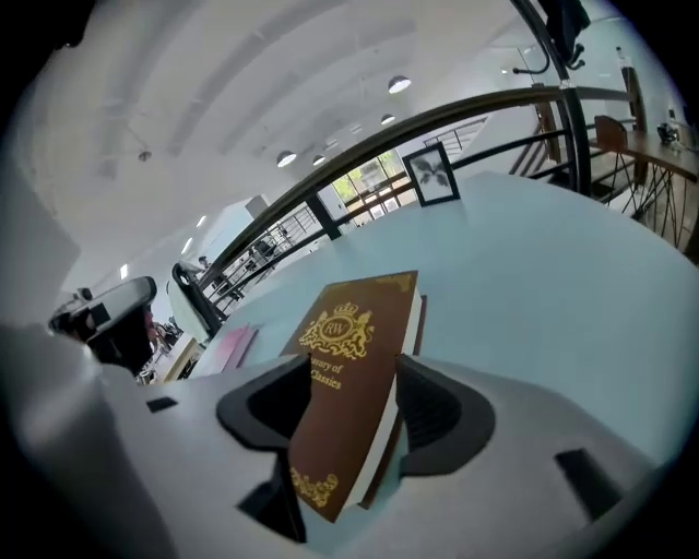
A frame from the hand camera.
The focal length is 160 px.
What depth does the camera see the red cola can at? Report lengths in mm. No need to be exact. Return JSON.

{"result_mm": null}

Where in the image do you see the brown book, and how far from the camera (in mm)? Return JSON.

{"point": [356, 372], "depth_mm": 122}

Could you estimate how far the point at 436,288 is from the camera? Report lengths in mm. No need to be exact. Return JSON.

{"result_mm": 202}

